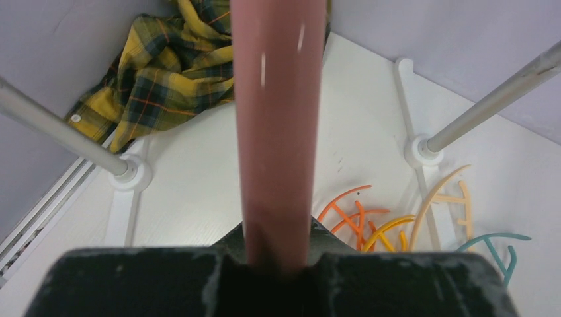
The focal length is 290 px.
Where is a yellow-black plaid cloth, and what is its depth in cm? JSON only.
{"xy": [168, 78], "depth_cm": 44.8}
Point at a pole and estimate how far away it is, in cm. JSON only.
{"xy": [542, 69], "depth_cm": 26.0}
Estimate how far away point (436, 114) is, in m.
0.526
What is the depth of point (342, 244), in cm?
8.2
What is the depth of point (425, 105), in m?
0.529
